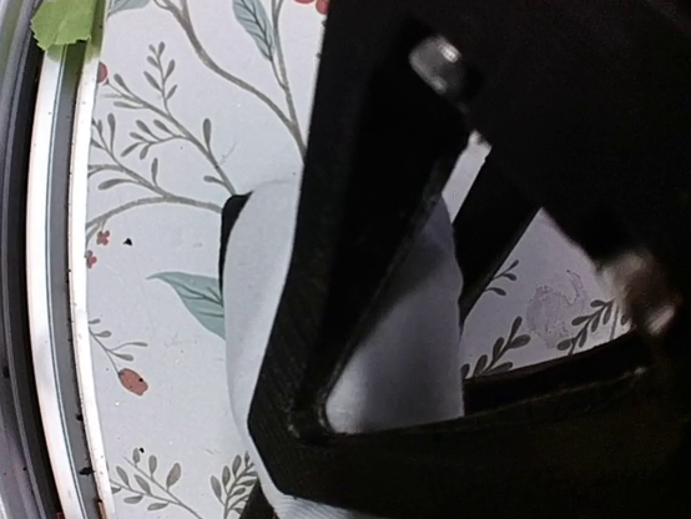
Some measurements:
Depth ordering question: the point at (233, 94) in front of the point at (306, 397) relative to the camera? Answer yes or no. no
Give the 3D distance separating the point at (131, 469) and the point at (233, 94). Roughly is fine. 11 centimeters
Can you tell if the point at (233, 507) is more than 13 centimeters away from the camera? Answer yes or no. no
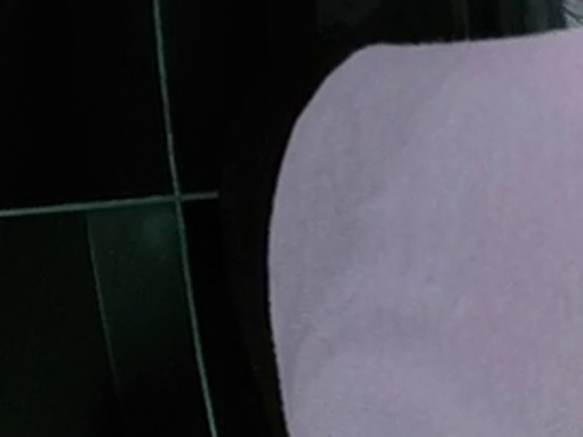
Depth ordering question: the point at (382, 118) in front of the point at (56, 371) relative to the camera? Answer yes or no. yes
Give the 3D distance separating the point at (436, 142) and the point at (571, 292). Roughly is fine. 2 centimeters
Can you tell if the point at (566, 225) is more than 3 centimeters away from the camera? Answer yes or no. yes
